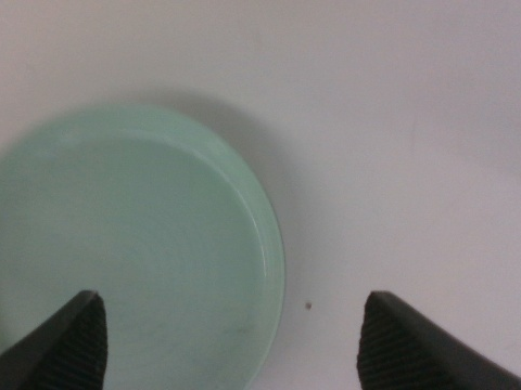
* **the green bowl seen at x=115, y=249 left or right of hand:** left
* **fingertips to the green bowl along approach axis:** 16.1 cm
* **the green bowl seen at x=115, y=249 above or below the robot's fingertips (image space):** above
